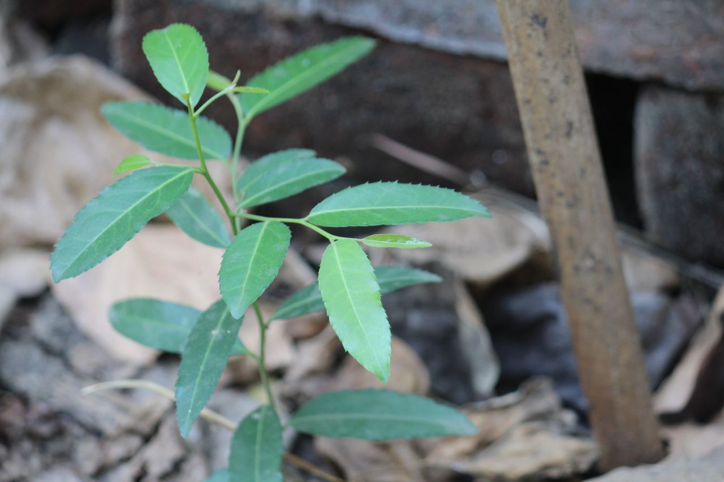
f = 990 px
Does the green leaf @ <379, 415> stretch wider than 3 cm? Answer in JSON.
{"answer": false}

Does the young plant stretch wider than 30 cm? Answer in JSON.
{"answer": false}

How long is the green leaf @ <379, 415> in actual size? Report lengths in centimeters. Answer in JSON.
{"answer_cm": 6}

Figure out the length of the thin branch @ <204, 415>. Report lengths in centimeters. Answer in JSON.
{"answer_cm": 10}

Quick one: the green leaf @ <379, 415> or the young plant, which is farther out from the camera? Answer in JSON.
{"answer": "green leaf"}

